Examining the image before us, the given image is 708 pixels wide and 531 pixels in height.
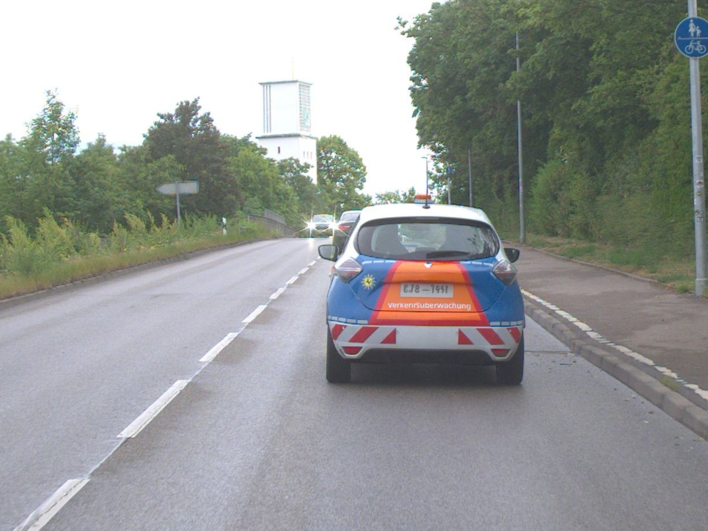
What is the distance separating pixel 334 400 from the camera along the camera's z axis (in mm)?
15662

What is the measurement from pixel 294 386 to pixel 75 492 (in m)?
5.97

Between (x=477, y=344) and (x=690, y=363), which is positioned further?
(x=690, y=363)

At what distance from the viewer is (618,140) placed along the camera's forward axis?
2364 inches

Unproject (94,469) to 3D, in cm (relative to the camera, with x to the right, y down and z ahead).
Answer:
(-153, 120, 1167)

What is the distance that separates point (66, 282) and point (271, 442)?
20.9m

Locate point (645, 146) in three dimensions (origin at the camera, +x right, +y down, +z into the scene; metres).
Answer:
(7.93, -3.21, 53.24)

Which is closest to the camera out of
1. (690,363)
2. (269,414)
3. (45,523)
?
(45,523)

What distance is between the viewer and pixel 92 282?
35885 mm

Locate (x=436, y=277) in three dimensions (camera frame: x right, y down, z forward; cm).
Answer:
(66, 9, 1592)

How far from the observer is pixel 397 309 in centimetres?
1593

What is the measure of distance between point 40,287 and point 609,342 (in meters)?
12.4

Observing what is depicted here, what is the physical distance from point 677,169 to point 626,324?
20168 millimetres

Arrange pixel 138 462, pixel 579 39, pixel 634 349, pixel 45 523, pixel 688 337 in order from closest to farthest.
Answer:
pixel 45 523 → pixel 138 462 → pixel 634 349 → pixel 688 337 → pixel 579 39

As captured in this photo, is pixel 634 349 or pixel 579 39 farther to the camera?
pixel 579 39

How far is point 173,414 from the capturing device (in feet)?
47.7

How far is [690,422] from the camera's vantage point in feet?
46.5

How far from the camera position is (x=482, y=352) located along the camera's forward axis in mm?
15858

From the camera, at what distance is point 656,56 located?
149ft

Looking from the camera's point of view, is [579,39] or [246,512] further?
[579,39]

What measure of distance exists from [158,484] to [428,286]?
17.2 ft

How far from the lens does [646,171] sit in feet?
167

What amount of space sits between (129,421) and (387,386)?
3.21 metres
